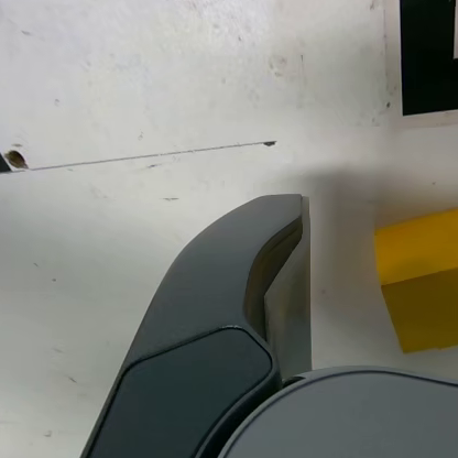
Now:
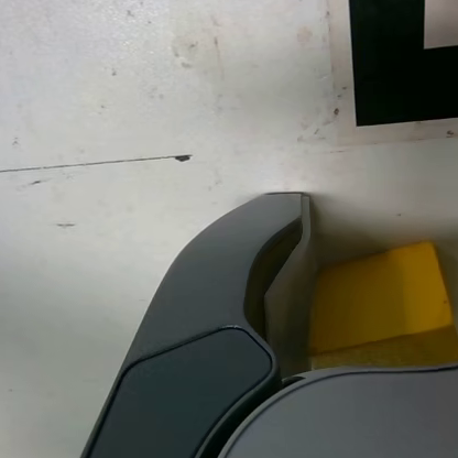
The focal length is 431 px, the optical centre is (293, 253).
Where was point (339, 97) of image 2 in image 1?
[391, 94]
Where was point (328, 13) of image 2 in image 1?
[385, 35]
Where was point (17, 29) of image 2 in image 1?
[154, 52]
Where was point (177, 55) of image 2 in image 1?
[272, 67]
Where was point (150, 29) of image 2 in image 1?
[253, 49]
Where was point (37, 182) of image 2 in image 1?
[153, 165]
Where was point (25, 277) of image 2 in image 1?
[133, 244]
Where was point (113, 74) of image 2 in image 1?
[223, 82]
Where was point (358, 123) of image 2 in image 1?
[404, 113]
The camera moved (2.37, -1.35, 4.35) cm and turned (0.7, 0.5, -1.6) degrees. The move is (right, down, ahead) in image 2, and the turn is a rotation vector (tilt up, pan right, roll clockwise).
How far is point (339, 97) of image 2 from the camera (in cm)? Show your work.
Same point in image 1: (391, 94)
Lens distortion: small
Without the rotation = (391, 94) rotated by (-0.7, -0.5, 1.6) degrees = (391, 103)
Disparity in x = 391 - 339 = 52 px
Pixels from centre = 391 - 293 = 98 px
Depth = (focal length · move right - pixels from centre · move ahead) / disparity = (431 · 2.37 - 98 · 4.35) / 52 = (1021.47 - 426.3) / 52 = 595.17 / 52 = 11.4 cm
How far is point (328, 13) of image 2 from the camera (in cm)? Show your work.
Same point in image 1: (385, 35)
Lens distortion: small
Without the rotation = (385, 35) rotated by (-0.7, -0.5, 1.6) degrees = (386, 45)
Disparity in x = 386 - 328 = 58 px
Pixels from centre = 386 - 293 = 93 px
Depth = (focal length · move right - pixels from centre · move ahead) / disparity = (431 · 2.37 - 93 · 4.35) / 58 = (1021.47 - 404.55) / 58 = 616.92 / 58 = 10.6 cm
